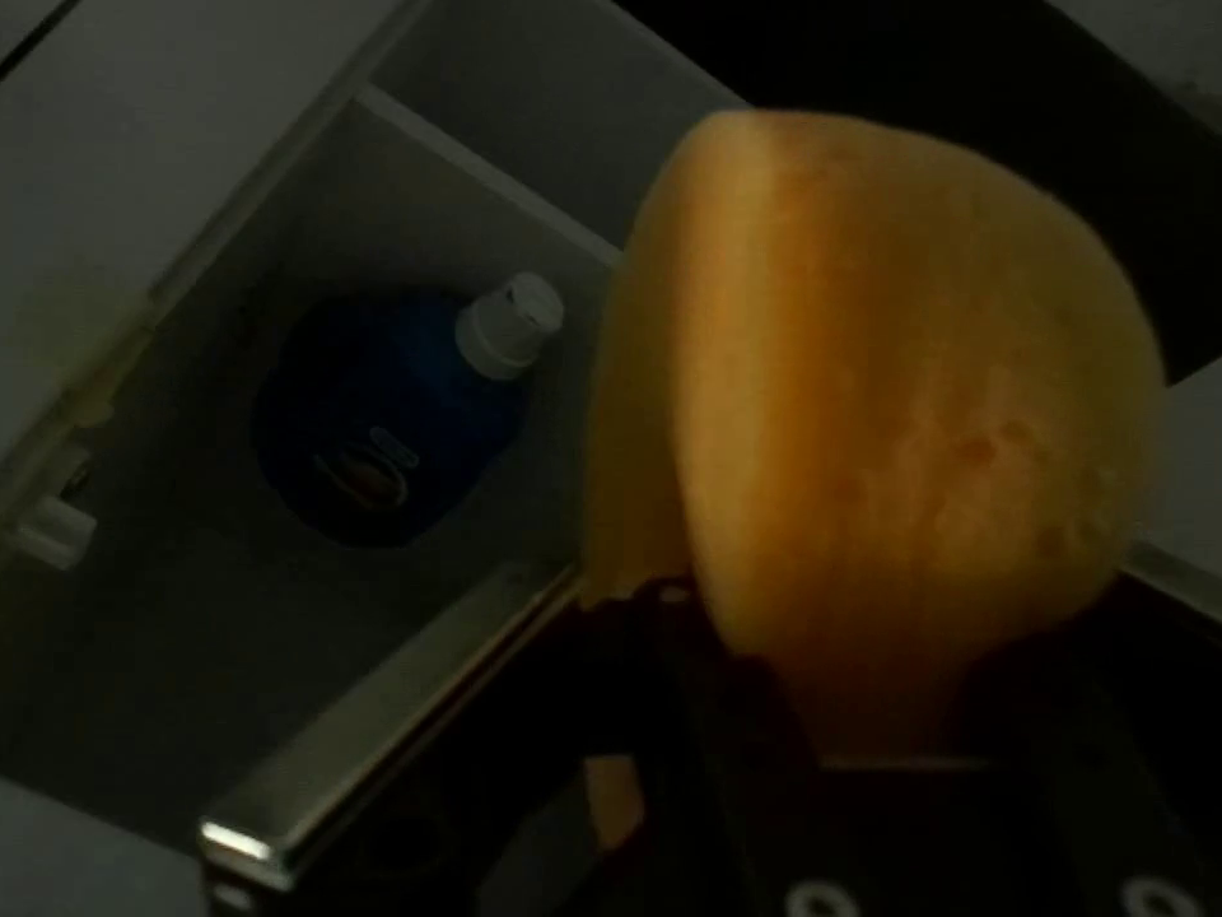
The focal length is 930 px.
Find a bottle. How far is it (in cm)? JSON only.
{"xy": [391, 396], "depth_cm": 27.3}
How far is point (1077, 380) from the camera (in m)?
0.099
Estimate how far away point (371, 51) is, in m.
0.253
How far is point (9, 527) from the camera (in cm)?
16.3
